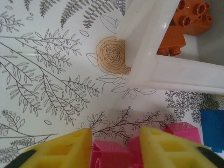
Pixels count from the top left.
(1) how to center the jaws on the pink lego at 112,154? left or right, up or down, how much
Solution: 0.2 cm left and 0.5 cm down
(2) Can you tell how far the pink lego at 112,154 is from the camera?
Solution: 8.5 cm
